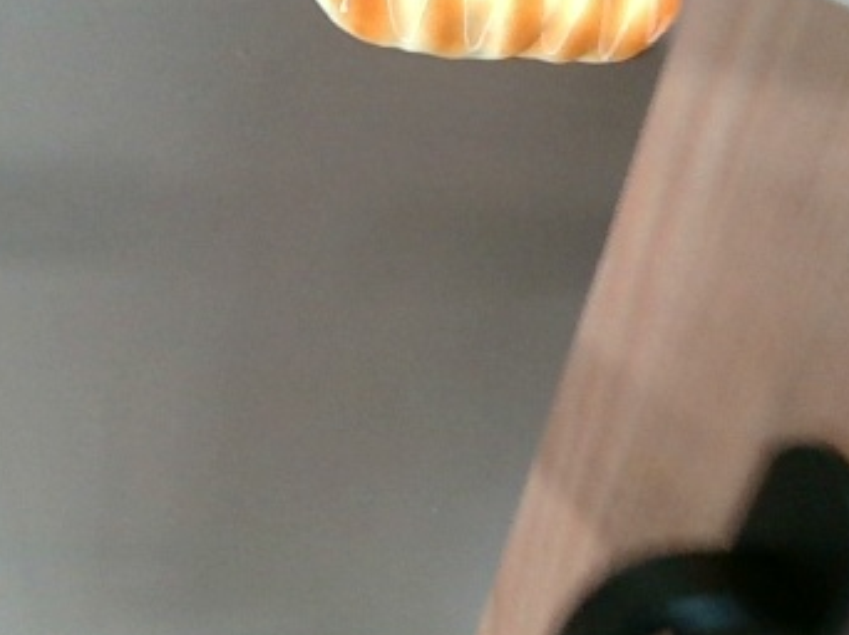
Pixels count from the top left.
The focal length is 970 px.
The side-to-side move that centers the gripper on the handle at x=753, y=584 is 66 mm right.
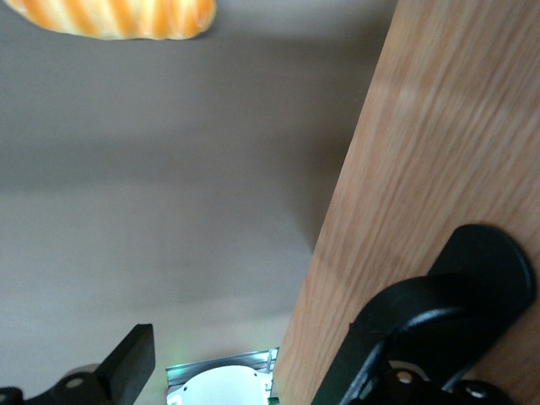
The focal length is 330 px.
The side-to-side move that centers the gripper on the small striped orange bread roll is 94 mm left.
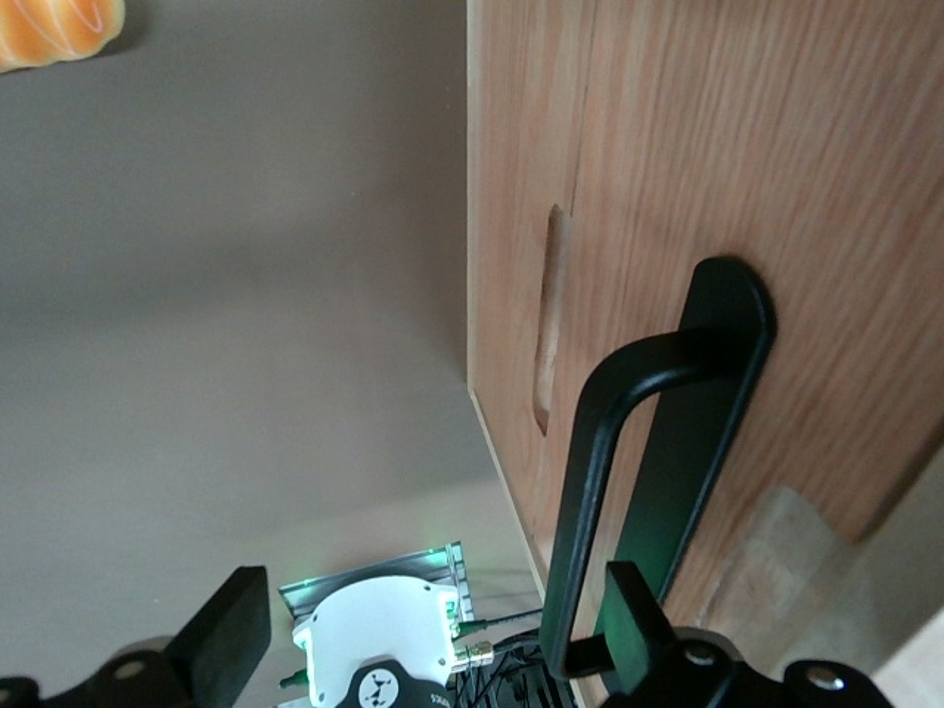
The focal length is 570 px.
The side-to-side move that centers the gripper on the roll at x=52, y=30 is 175 mm left.
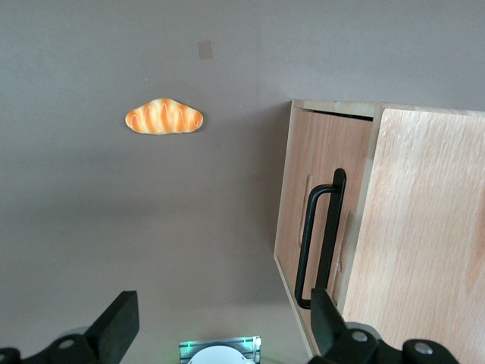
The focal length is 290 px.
The side-to-side move that centers the gripper on the croissant is 126 mm left.
